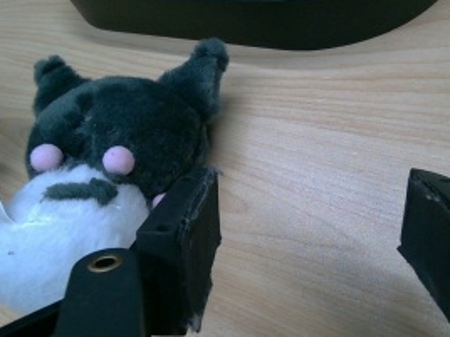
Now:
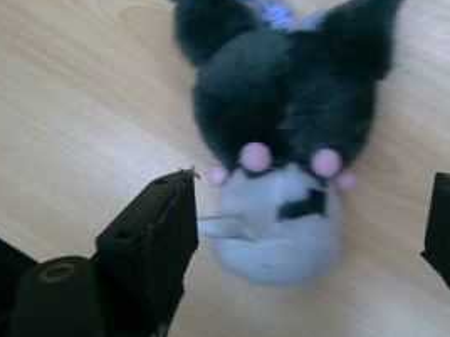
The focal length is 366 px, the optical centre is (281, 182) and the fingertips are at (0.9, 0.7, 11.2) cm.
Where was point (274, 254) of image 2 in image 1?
[23, 236]
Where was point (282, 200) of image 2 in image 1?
[54, 182]
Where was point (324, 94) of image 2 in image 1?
[125, 106]
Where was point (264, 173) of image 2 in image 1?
[50, 170]
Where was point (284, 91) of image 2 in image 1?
[86, 106]
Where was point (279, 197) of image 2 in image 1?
[52, 180]
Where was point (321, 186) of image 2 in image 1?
[113, 182]
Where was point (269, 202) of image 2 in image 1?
[40, 187]
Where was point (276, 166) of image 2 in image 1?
[65, 165]
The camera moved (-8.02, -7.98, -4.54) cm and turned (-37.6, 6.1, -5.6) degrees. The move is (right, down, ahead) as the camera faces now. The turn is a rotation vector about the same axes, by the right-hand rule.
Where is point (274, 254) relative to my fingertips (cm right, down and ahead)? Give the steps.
Same point in image 1: (23, 236)
Lens distortion: small
Corrected for the turn = (23, 236) rotated by (37.6, -6.1, 5.6) degrees = (-85, -68)
Parallax in x = -85 − 274 = -359 px
Pixels from centre = -85 − 281 = -366 px
Depth = (focal length × move right − pixels from centre × move ahead) / parallax = (366 × (-8.02) − (-366) × (-4.54)) / (-359) = (-2935.32 − 1661.64) / (-359) = -4596.96 / (-359) = 12.8 cm
Right of the camera = (x − centre x) × depth / focal length = (274 − 281) × 12.8 / 366 = -0.2 cm
Down from the camera = (y − centre y) × depth / focal length = (254 − 182) × 12.8 / 366 = 2.5 cm
Offset = (right, down, depth) − fingertips = (-0.2, 2.5, 12.8) − (0.9, 0.7, 11.2) = (-1.1, 1.8, 1.6) cm
If I closed now, would that point be between the fingertips? no
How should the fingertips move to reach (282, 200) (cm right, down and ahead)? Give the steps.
Same point in image 1: (54, 182)
Lens distortion: small
Corrected for the turn = (54, 182) rotated by (37.6, -6.1, 5.6) degrees = (-72, -154)
Parallax in x = -72 − 282 = -354 px
Pixels from centre = -72 − 281 = -353 px
Depth = (focal length × move right − pixels from centre × move ahead) / parallax = (366 × (-8.02) − (-353) × (-4.54)) / (-354) = (-2935.32 − 1602.62) / (-354) = -4537.94 / (-354) = 12.8 cm
Right of the camera = (x − centre x) × depth / focal length = (282 − 281) × 12.8 / 366 = 0.0 cm
Down from the camera = (y − centre y) × depth / focal length = (200 − 182) × 12.8 / 366 = 0.6 cm
Offset = (right, down, depth) − fingertips = (0.0, 0.6, 12.8) − (0.9, 0.7, 11.2) = (-0.9, -0.1, 1.6) cm
If I closed now, would that point be between the fingertips? maybe
